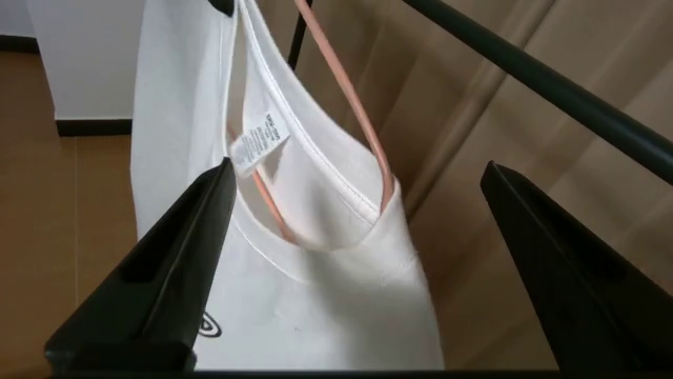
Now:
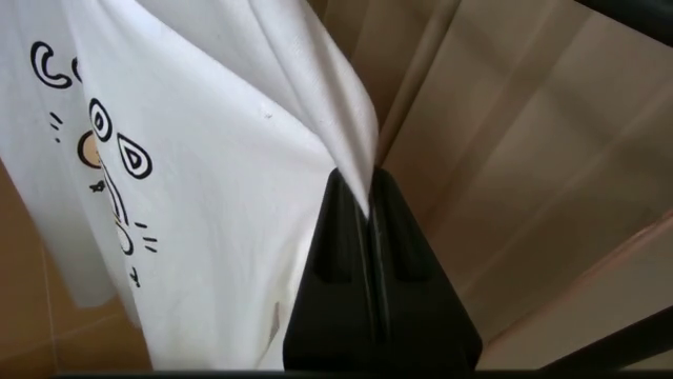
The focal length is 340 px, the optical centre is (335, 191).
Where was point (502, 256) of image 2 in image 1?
[523, 321]
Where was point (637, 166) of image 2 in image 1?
[661, 257]
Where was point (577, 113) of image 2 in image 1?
[605, 200]
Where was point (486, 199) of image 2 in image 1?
[512, 265]
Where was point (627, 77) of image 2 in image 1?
[652, 175]
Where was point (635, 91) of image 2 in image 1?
[660, 189]
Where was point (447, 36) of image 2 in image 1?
[485, 114]
